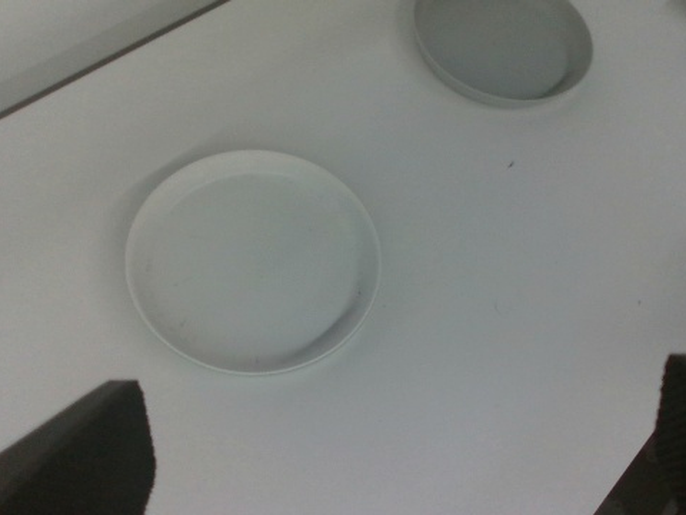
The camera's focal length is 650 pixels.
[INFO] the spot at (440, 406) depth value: 48 cm
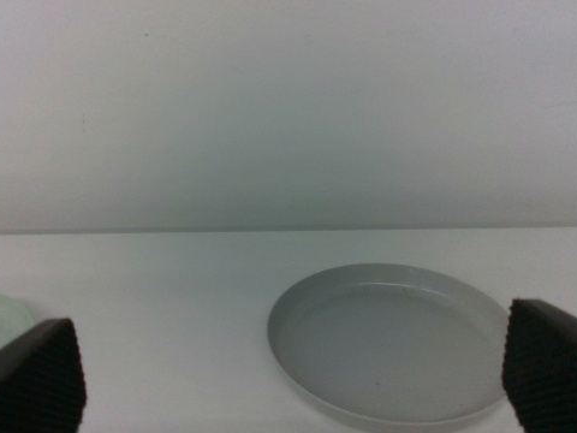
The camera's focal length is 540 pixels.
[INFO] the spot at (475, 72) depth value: 61 cm
